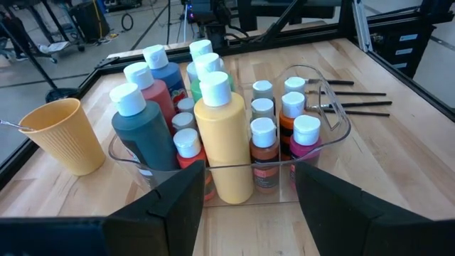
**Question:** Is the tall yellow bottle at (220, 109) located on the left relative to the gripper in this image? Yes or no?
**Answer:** yes

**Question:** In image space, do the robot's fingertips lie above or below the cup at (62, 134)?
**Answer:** below

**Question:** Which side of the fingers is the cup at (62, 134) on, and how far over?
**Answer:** left by 23.8 centimeters

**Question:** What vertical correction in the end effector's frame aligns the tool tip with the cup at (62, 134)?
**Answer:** down by 5.6 centimeters

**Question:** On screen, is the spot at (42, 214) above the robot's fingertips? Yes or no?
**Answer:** no

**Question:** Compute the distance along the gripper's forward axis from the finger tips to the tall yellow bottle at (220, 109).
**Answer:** 10.6 centimeters

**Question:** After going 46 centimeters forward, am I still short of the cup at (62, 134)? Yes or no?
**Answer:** no

